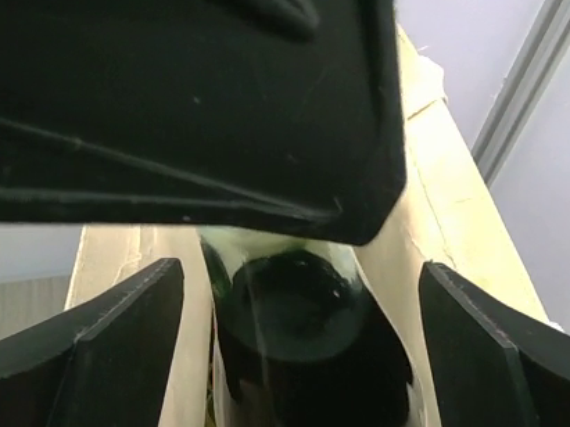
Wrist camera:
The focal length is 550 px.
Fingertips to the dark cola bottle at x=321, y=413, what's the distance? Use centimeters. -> About 4.6 cm
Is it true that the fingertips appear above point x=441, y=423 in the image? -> Yes
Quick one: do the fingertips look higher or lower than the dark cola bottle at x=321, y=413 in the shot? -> Higher
